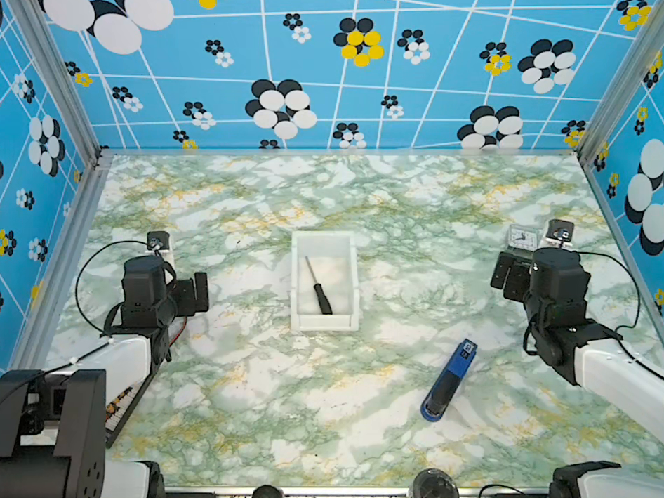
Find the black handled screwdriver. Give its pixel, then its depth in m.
(326, 305), 0.961 m
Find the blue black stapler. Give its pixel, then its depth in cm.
(434, 404), 81.7 cm
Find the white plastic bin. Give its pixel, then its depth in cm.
(332, 255), 106.3 cm
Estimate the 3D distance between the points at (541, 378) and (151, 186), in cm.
86.9
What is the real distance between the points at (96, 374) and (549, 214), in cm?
95.7
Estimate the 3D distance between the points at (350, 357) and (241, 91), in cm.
60.8
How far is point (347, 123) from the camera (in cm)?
121.5
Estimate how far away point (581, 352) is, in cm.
61.3
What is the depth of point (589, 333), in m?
0.642
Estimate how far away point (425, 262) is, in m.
1.036
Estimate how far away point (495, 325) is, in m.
0.956
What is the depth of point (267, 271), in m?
1.024
